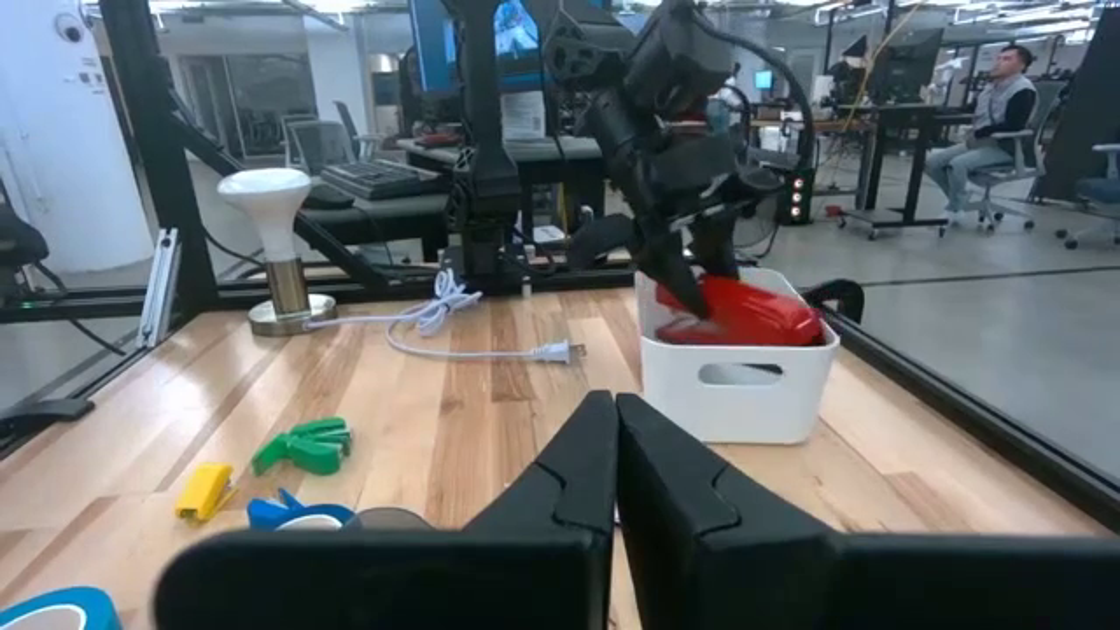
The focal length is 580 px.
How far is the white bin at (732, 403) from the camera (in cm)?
39.9
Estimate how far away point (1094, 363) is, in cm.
255.2
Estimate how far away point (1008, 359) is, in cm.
260.8
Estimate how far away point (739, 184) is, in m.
0.47
